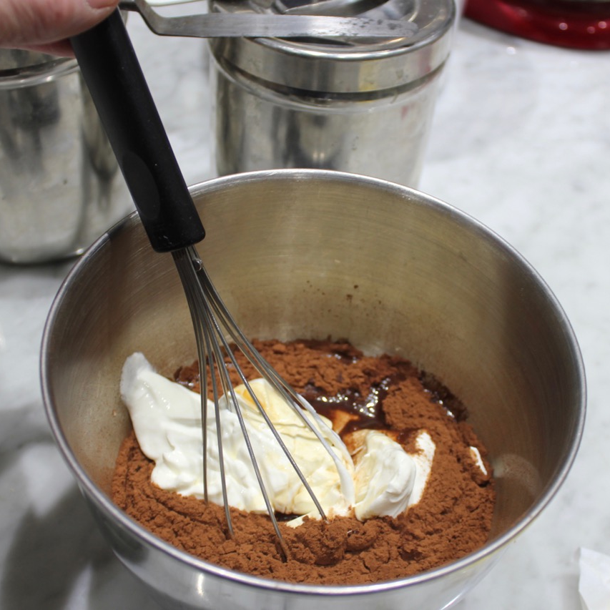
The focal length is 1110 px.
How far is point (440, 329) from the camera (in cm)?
58.8
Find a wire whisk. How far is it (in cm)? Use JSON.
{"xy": [181, 239], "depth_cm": 48.1}
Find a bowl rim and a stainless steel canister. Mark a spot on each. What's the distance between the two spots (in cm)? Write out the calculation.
Bowl rim: at (296, 586), depth ≈ 39.9 cm
Stainless steel canister: at (28, 161), depth ≈ 59.0 cm
Gap in the image plane ≈ 22.8 cm
Depth gap = 59.0 - 39.9 = 19.1 cm
Total distance = √(gap in the image plane² + depth gap²) = √(22.8² + 19.1²) = 29.7 cm
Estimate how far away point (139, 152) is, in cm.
46.8
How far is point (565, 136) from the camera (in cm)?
78.8
